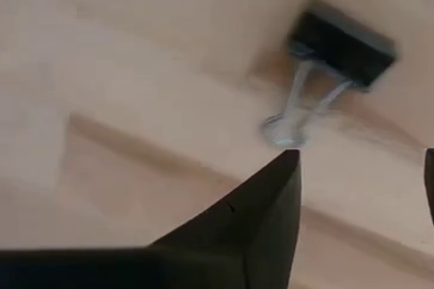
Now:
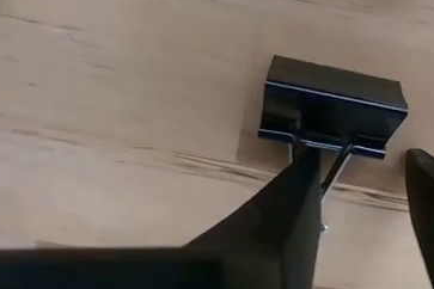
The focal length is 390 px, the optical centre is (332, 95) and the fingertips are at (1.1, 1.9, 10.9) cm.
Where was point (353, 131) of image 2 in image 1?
[351, 69]
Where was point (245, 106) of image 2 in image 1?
[270, 31]
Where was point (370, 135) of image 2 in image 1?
[361, 74]
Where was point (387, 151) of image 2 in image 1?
[371, 90]
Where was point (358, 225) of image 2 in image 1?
[334, 148]
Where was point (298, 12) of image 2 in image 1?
out of view
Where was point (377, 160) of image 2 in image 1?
[361, 95]
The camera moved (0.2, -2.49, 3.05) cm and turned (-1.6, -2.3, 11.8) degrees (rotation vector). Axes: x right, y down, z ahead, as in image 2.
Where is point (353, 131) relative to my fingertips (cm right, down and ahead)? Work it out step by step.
Match in image 1: (351, 69)
Lens distortion: small
Corrected for the turn = (351, 69) rotated by (1.6, 2.3, -11.8) degrees = (360, 53)
Shift in y = 53 − 131 = -78 px
Pixels from centre = 53 − 95 = -42 px
Depth = (focal length × move down − pixels from centre × move ahead) ÷ shift = (390 × (-2.49) − (-42) × 3.05) ÷ (-78) = (-971.1 − (-128.1)) ÷ (-78) = -843 ÷ (-78) = 10.8 cm
Right of the camera = (x − centre x) × depth ÷ focal length = (353 − 332) × 10.8 ÷ 390 = 0.6 cm
Down from the camera = (y − centre y) × depth ÷ focal length = (131 − 95) × 10.8 ÷ 390 = 1.0 cm
From the fingertips = (right, down, depth) − fingertips = (0.6, 1.0, 10.8) − (1.1, 1.9, 10.9) = (-0.5, -0.9, -0.1) cm
Between the fingers? yes
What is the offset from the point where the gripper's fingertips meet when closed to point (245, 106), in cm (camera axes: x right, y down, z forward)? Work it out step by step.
Match in image 1: (270, 31)
Lens distortion: small
Corrected for the turn = (270, 31) rotated by (1.6, 2.3, -11.8) degrees = (273, 33)
Shift in y = 33 − 106 = -73 px
Pixels from centre = 33 − 95 = -62 px
Depth = (focal length × move down − pixels from centre × move ahead) ÷ shift = (390 × (-2.49) − (-62) × 3.05) ÷ (-73) = (-971.1 − (-189.1)) ÷ (-73) = -782 ÷ (-73) = 10.7 cm
Right of the camera = (x − centre x) × depth ÷ focal length = (245 − 332) × 10.7 ÷ 390 = -2.4 cm
Down from the camera = (y − centre y) × depth ÷ focal length = (106 − 95) × 10.7 ÷ 390 = 0.3 cm
From the fingertips = (right, down, depth) − fingertips = (-2.4, 0.3, 10.7) − (1.1, 1.9, 10.9) = (-3.5, -1.6, -0.2) cm
Between the fingers? maybe
